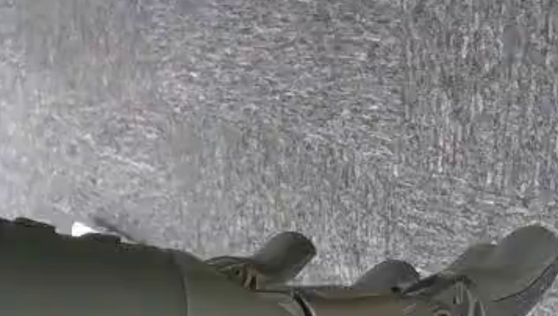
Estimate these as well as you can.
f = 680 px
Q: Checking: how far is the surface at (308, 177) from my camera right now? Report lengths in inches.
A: 32.6 in
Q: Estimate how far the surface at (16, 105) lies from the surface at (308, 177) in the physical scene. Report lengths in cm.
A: 81.6 cm
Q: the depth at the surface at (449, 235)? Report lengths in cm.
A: 68.1 cm
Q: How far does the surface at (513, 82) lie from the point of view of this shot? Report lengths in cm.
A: 59.2 cm
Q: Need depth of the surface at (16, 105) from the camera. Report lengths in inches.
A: 56.1 in
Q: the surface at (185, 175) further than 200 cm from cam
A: no
